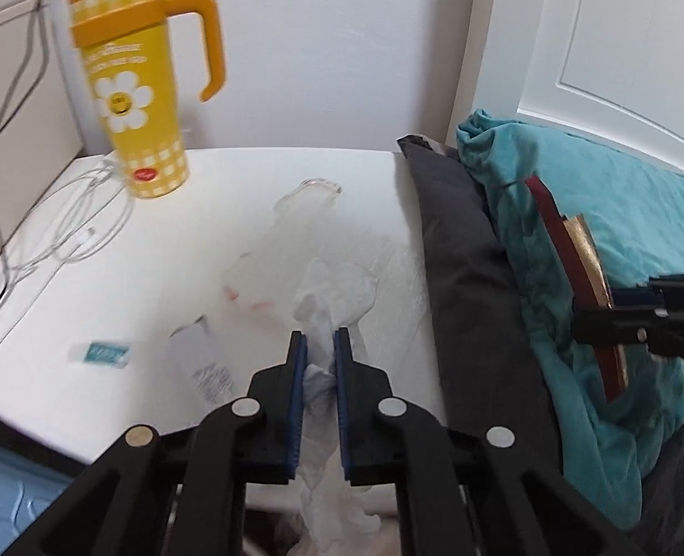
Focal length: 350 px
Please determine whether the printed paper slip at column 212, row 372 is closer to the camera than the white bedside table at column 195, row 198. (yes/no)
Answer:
yes
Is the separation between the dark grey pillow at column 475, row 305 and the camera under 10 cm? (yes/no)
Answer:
no
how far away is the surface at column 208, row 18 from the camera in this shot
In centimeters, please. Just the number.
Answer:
24.0
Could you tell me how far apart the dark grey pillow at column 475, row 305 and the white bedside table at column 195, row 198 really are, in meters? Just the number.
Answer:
0.302
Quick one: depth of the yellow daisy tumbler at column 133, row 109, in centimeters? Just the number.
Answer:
25.7
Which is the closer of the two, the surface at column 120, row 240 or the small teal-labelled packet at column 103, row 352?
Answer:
small teal-labelled packet at column 103, row 352
